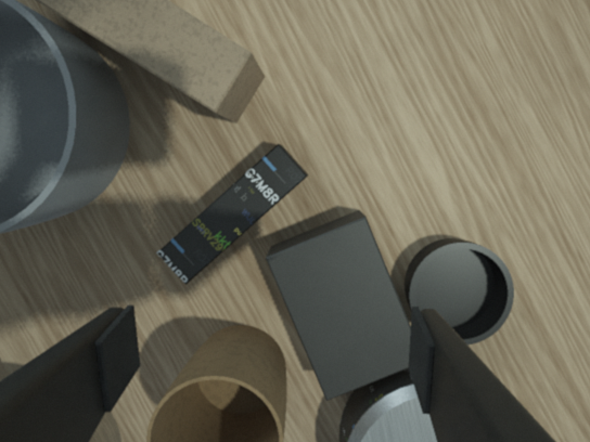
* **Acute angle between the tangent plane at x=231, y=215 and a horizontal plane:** 0°
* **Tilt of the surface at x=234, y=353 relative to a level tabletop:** 88°
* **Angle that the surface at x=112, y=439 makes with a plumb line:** 13°
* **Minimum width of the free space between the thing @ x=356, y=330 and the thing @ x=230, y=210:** 15 millimetres
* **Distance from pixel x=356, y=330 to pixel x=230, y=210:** 79 millimetres
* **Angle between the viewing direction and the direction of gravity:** 8°
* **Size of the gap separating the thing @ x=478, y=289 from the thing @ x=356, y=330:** 4 millimetres
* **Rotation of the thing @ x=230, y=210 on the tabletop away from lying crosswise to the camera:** 42°
